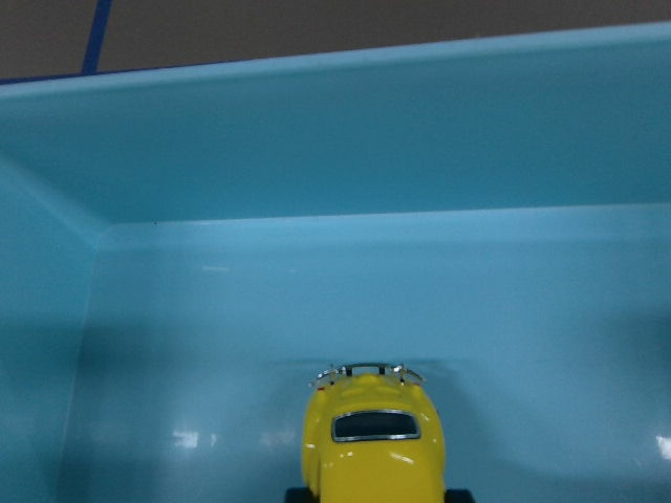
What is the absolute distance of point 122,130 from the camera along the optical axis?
173 mm

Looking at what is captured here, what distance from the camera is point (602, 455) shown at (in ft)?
0.621

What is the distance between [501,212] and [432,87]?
0.096 metres

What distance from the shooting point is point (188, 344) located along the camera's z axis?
0.751 ft

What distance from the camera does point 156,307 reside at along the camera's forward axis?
23.7cm

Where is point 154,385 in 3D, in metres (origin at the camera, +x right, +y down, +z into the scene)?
(-0.085, 0.063, 0.226)

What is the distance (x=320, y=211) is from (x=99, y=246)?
11.7 cm

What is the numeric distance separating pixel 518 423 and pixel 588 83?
13.2 cm

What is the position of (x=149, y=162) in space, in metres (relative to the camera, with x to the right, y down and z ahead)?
(-0.075, -0.035, 0.194)

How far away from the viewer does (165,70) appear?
14.9 centimetres

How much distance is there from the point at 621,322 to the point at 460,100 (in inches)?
4.80

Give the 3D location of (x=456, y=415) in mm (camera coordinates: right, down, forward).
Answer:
(50, 69, 202)

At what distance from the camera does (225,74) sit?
0.476ft

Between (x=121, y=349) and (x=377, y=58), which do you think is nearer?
(x=377, y=58)

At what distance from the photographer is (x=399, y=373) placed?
16.8cm

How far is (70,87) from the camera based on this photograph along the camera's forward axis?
0.503ft

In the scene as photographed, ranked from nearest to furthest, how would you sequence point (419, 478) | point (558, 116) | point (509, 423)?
point (419, 478) → point (558, 116) → point (509, 423)

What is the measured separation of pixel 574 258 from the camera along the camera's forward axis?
0.698ft

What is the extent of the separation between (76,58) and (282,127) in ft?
0.678

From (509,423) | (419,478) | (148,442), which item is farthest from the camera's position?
(148,442)

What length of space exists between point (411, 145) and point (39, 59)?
261 mm

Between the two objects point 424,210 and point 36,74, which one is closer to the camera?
point 424,210

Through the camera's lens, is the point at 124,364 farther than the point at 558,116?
Yes
